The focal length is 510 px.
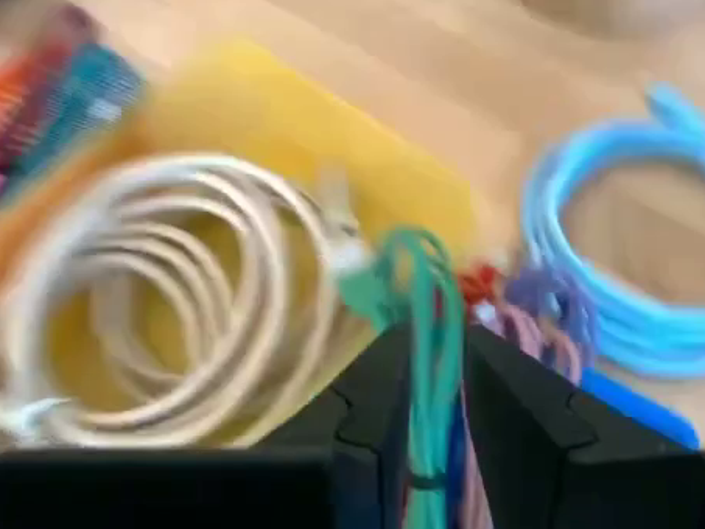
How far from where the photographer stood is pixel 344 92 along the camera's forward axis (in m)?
0.342

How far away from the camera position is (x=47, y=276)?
23.8 centimetres

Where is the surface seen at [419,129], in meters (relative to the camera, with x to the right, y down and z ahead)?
(0.042, -0.085, 0.315)

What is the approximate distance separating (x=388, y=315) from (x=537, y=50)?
0.781 ft

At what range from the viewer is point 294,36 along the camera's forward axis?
375mm

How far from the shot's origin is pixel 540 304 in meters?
0.169

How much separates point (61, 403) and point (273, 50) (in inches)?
10.64

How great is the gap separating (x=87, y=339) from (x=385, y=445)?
0.912 ft

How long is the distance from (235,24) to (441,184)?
256mm

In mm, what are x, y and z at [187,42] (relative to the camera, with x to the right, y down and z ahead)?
(-125, -170, 396)

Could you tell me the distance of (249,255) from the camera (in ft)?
0.759

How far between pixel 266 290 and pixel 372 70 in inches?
7.54

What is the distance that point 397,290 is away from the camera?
18.4cm

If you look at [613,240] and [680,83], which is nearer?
[613,240]

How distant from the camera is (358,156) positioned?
278 millimetres

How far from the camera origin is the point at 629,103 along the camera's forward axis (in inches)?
11.51

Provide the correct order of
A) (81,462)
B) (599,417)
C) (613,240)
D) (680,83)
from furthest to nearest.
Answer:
1. (680,83)
2. (613,240)
3. (599,417)
4. (81,462)

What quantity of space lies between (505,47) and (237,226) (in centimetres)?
22.1

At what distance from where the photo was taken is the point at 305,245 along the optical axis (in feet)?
0.909

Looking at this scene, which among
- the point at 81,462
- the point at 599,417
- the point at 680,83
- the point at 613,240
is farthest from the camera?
the point at 680,83

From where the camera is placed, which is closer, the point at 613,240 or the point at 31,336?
the point at 31,336

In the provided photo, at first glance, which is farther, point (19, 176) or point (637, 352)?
point (19, 176)

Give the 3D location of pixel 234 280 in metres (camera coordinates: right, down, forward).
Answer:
(-0.062, 0.009, 0.274)
